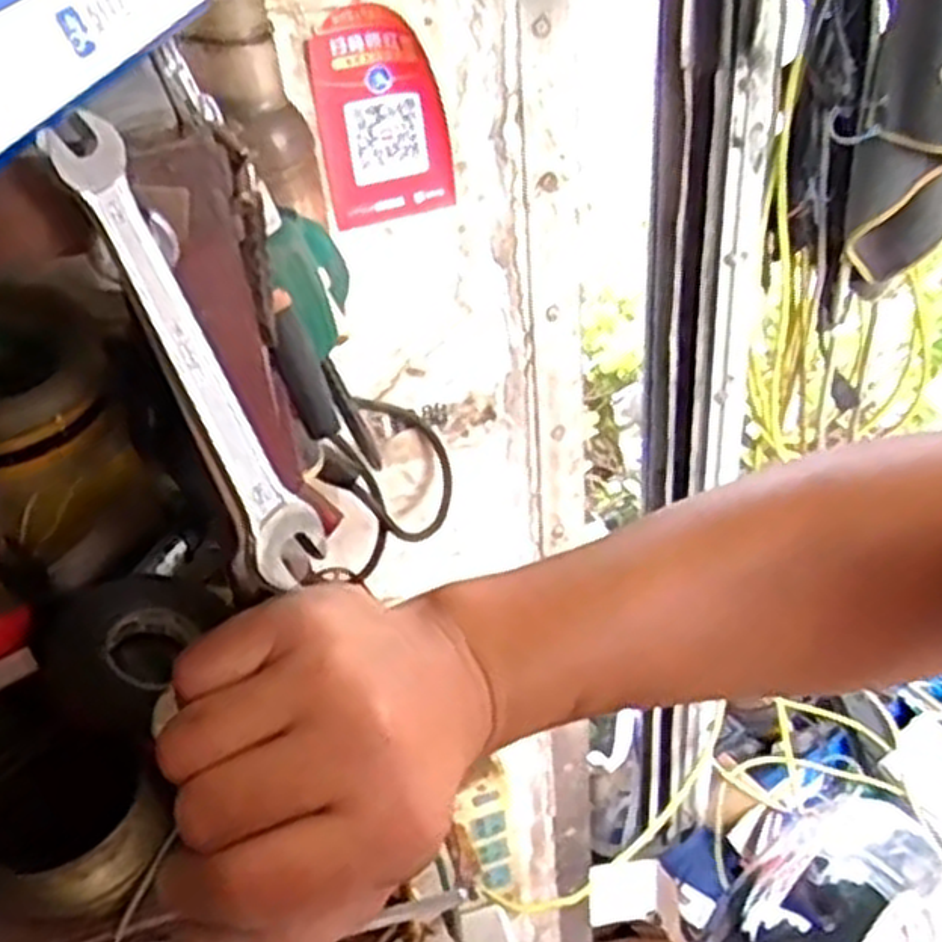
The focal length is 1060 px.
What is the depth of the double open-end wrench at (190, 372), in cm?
25.0
